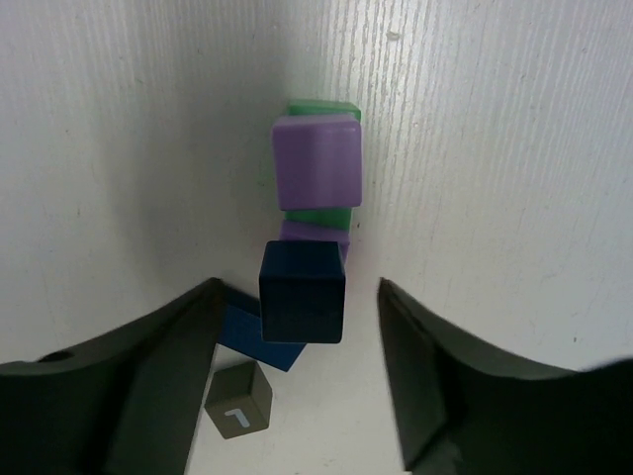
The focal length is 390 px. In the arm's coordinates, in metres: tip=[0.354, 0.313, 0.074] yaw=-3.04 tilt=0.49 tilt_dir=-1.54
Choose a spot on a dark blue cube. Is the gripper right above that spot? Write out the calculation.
Dark blue cube: pixel (302, 276)
Going straight down, the gripper lands at: (300, 286)
Offset right in the picture ≈ 0.001 m
Offset up in the picture ≈ 0.011 m
Picture right, in the arm's axes = (cos(yaw), sin(yaw)) = (cos(-3.04), sin(-3.04)) = (-0.995, -0.101)
Picture up, in the arm's axes = (-sin(yaw), cos(yaw)) = (0.101, -0.995)
Move = offset right · picture right + offset up · picture up = 0.001 · (-0.995, -0.101) + 0.011 · (0.101, -0.995) = (0.000, -0.011) m
Goal = tip + move = (0.354, 0.313) + (0.000, -0.011) = (0.354, 0.302) m
Distance to move = √(0.000² + (-0.011)²) = 0.011 m
Lined up (within 0.02 m)? 0.011 < 0.02, so yes
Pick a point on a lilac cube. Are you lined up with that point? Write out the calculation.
Lilac cube: pixel (317, 150)
Going straight down, the gripper lands at: (300, 286)
Offset right in the picture ≈ 0.006 m
Offset up in the picture ≈ 0.052 m
Picture right, in the arm's axes = (cos(yaw), sin(yaw)) = (cos(-3.04), sin(-3.04)) = (-0.995, -0.101)
Picture up, in the arm's axes = (-sin(yaw), cos(yaw)) = (0.101, -0.995)
Move = offset right · picture right + offset up · picture up = 0.006 · (-0.995, -0.101) + 0.052 · (0.101, -0.995) = (-0.001, -0.052) m
Goal = tip + move = (0.354, 0.313) + (-0.001, -0.052) = (0.353, 0.261) m
Distance to move = √((-0.001)² + (-0.052)²) = 0.052 m
Lined up (within 0.02 m)? 0.052 ≥ 0.02, so no
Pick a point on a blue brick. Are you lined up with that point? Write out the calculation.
Blue brick: pixel (240, 335)
Going straight down, the gripper lands at: (300, 286)
Offset right in the picture ≈ -0.034 m
Offset up in the picture ≈ -0.058 m
Picture right, in the arm's axes = (cos(yaw), sin(yaw)) = (cos(-3.04), sin(-3.04)) = (-0.995, -0.101)
Picture up, in the arm's axes = (-sin(yaw), cos(yaw)) = (0.101, -0.995)
Move = offset right · picture right + offset up · picture up = -0.034 · (-0.995, -0.101) + (-0.058) · (0.101, -0.995) = (0.028, 0.061) m
Goal = tip + move = (0.354, 0.313) + (0.028, 0.061) = (0.382, 0.374) m
Distance to move = √(0.028² + 0.061²) = 0.067 m
Lined up (within 0.02 m)? 0.067 ≥ 0.02, so no
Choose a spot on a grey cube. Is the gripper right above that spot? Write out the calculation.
Grey cube: pixel (238, 403)
Going straight down, the gripper lands at: (300, 286)
Offset right in the picture ≈ -0.036 m
Offset up in the picture ≈ -0.094 m
Picture right, in the arm's axes = (cos(yaw), sin(yaw)) = (cos(-3.04), sin(-3.04)) = (-0.995, -0.101)
Picture up, in the arm's axes = (-sin(yaw), cos(yaw)) = (0.101, -0.995)
Move = offset right · picture right + offset up · picture up = -0.036 · (-0.995, -0.101) + (-0.094) · (0.101, -0.995) = (0.026, 0.097) m
Goal = tip + move = (0.354, 0.313) + (0.026, 0.097) = (0.380, 0.410) m
Distance to move = √(0.026² + 0.097²) = 0.100 m
Lined up (within 0.02 m)? 0.100 ≥ 0.02, so no
